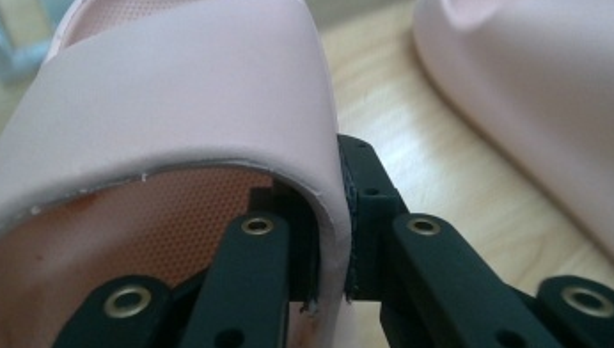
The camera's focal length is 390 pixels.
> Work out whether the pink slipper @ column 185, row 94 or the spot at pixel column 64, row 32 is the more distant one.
the spot at pixel column 64, row 32
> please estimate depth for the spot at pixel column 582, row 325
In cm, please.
5.6 centimeters
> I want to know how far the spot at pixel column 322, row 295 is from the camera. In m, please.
0.087 meters
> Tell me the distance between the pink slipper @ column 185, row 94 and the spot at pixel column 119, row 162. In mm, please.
20 millimeters
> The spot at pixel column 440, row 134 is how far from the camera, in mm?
201 millimeters
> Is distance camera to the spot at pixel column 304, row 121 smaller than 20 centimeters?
yes
